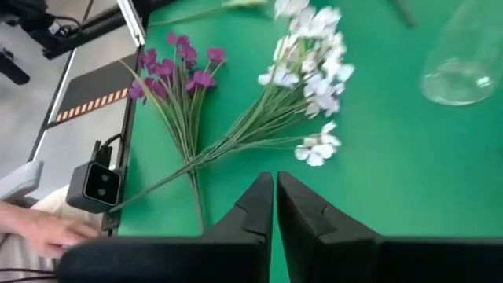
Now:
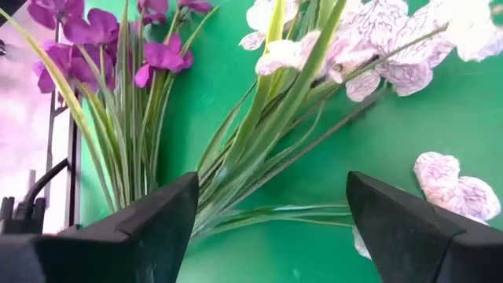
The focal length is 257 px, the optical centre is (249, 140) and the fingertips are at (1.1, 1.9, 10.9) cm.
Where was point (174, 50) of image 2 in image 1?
[207, 77]
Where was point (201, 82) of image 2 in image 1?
[219, 96]
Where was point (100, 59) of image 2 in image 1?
[168, 80]
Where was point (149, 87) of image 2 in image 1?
[193, 92]
